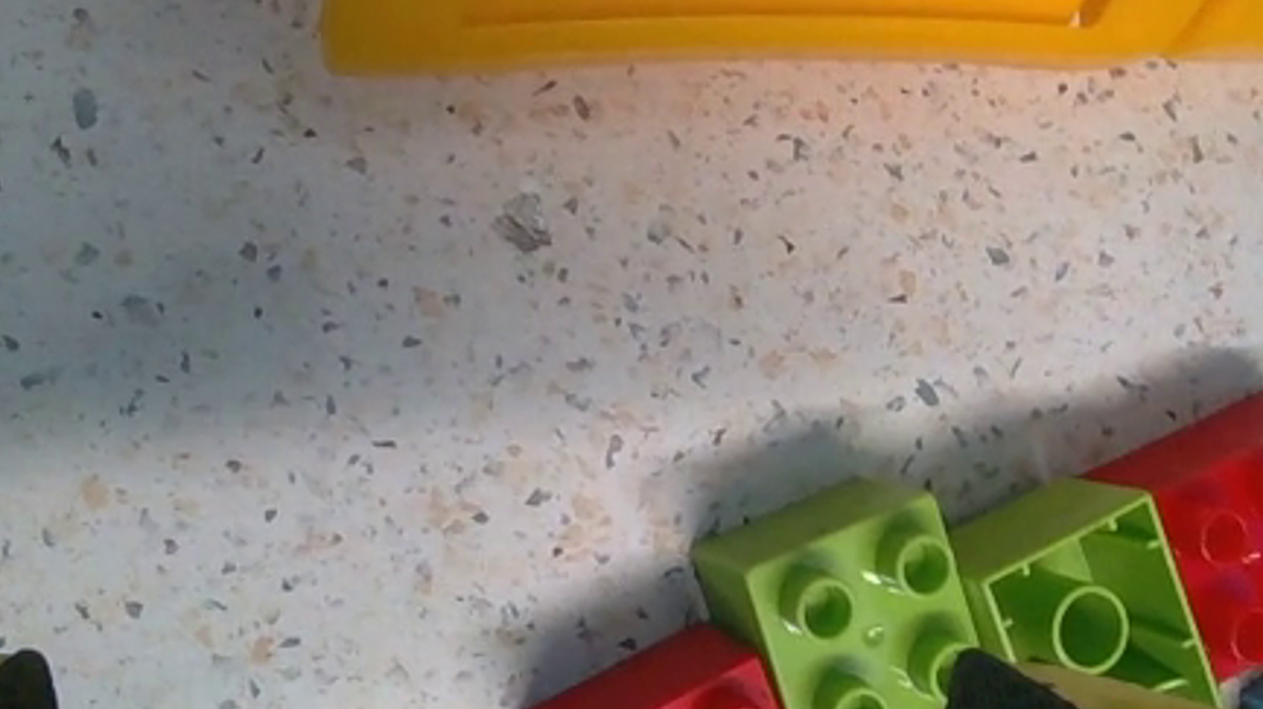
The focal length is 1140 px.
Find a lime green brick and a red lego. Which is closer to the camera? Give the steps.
Lime green brick: pixel (841, 582), depth ≈ 15.4 cm
Red lego: pixel (1249, 494), depth ≈ 17.6 cm
Compare the depths: 15.4 < 17.6
Closer: lime green brick
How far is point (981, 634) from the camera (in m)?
0.164
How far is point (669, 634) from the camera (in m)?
0.173
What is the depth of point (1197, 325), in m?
0.197
